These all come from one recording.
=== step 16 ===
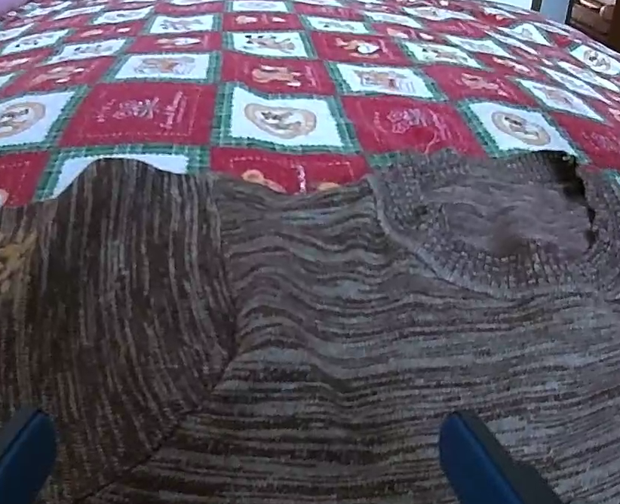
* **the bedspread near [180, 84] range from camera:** 34 cm
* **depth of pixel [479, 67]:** 46 cm
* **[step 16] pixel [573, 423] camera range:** 14 cm
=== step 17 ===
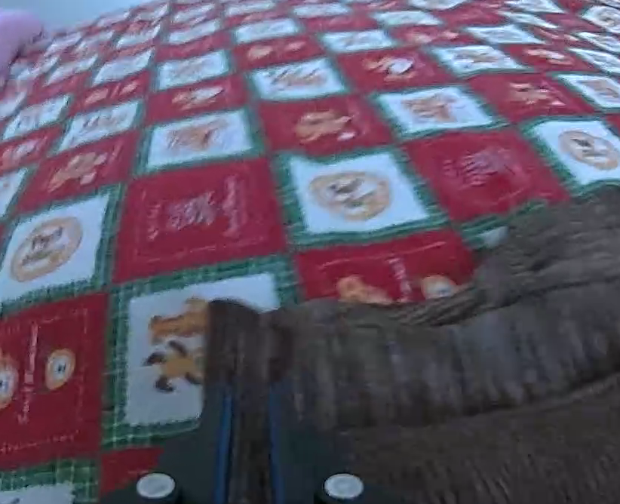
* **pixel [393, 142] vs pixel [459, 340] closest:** pixel [459, 340]
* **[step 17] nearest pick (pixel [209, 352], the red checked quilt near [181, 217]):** pixel [209, 352]
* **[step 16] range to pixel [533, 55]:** 59 cm
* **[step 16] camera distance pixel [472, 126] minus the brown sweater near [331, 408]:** 20 cm
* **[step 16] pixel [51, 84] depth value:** 33 cm
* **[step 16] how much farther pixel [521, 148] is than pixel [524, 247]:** 10 cm
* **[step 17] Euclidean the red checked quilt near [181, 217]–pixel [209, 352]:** 11 cm
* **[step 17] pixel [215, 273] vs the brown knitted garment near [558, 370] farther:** pixel [215, 273]
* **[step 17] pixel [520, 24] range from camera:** 55 cm
